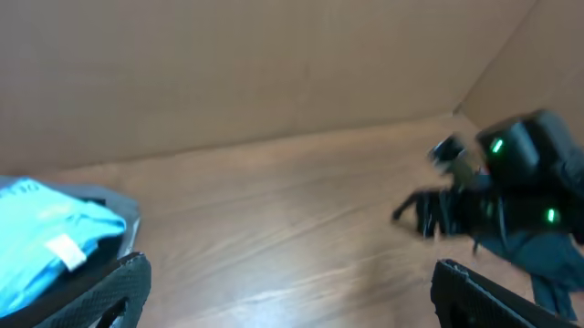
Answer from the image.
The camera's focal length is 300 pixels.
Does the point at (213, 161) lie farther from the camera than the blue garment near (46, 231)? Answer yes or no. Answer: Yes
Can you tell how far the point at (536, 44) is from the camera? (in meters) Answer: 0.829 meters
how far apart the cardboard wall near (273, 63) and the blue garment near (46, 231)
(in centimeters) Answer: 48.7 centimeters
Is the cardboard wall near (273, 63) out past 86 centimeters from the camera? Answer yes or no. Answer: No
